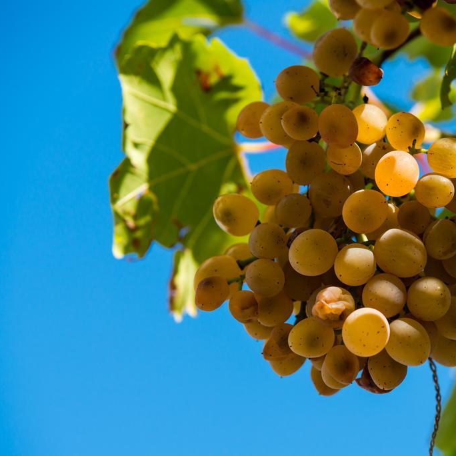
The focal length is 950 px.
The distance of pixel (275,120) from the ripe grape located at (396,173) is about fifty-one millimetres.
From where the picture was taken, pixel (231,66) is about four hundred fifty-eight millimetres away.
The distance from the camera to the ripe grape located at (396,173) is three hundred six millimetres.
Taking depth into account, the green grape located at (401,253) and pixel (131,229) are one hundred seventy-five millimetres apart.
